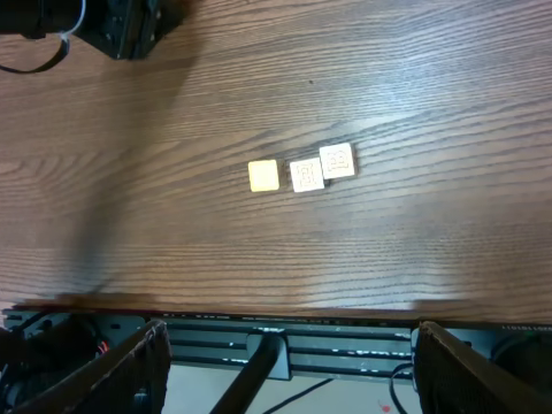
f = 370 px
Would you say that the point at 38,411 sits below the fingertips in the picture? yes
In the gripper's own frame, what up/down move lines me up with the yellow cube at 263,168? down: 5.1 cm
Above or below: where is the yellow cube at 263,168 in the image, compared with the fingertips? above
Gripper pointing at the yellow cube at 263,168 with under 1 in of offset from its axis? no
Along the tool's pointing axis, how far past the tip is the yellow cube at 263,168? about 28.3 cm
